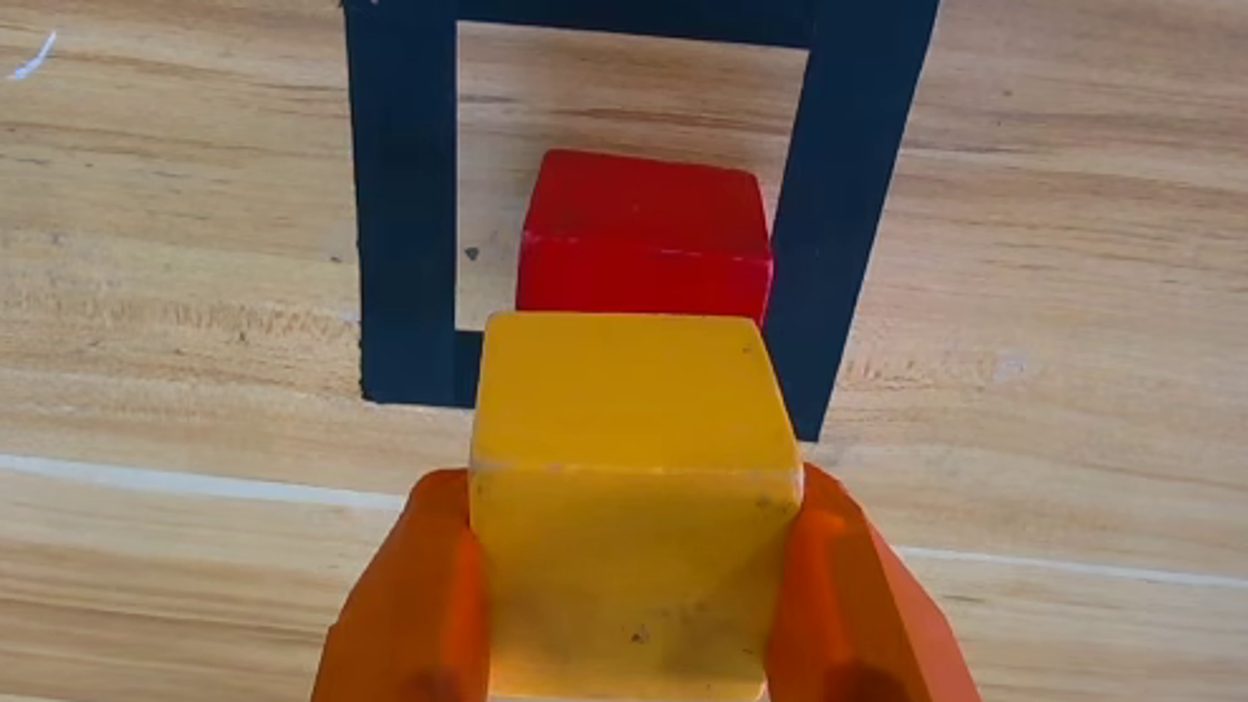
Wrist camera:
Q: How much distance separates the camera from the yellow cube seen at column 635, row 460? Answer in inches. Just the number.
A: 4.8
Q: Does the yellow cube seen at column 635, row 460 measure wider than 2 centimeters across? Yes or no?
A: yes
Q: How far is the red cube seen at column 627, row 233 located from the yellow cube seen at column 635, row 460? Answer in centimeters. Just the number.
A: 4.8
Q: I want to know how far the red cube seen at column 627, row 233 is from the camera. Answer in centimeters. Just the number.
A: 15.6
